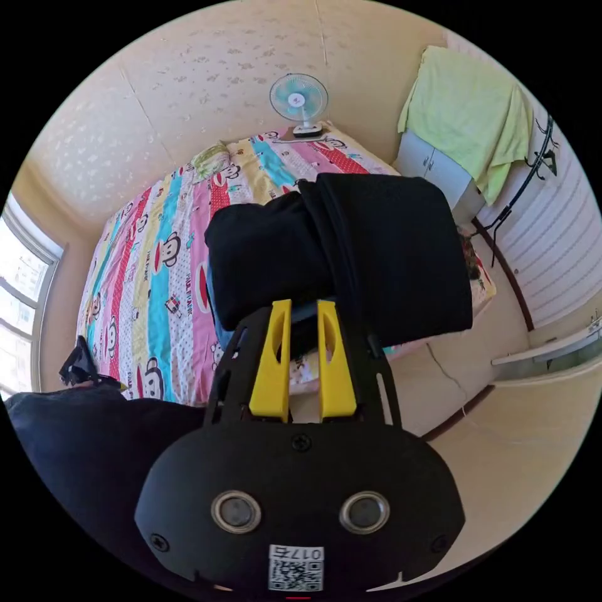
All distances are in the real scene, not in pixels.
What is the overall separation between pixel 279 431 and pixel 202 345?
1.622 ft

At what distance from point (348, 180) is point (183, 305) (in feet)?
1.970

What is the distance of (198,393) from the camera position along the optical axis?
0.396 metres

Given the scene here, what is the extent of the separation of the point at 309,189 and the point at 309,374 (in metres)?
0.420

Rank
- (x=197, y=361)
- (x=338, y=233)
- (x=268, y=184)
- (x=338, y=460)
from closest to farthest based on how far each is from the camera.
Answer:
1. (x=338, y=460)
2. (x=338, y=233)
3. (x=197, y=361)
4. (x=268, y=184)

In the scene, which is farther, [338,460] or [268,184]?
[268,184]

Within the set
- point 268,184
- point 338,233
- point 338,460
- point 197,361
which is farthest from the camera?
point 268,184

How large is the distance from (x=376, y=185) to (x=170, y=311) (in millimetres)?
702

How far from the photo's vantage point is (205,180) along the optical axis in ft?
2.593

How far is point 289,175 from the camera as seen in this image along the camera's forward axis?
692 mm

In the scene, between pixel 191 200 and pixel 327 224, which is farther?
pixel 191 200

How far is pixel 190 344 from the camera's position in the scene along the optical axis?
18.21 inches

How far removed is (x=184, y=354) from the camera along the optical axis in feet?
1.485

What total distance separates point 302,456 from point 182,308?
62.1cm

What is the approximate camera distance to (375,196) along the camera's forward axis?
0.273 metres

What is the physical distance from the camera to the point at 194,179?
0.816 meters

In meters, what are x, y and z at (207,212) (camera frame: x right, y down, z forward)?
(-0.425, -0.431, 0.668)

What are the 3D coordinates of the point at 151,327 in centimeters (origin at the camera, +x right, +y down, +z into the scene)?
(-54.5, 7.4, 50.3)

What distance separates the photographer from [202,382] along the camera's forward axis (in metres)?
0.406

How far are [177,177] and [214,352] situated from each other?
133.1 centimetres

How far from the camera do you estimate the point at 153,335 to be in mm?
492

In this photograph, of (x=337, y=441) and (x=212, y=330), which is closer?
(x=337, y=441)

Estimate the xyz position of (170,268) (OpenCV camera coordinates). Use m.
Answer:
(-0.524, -0.159, 0.587)
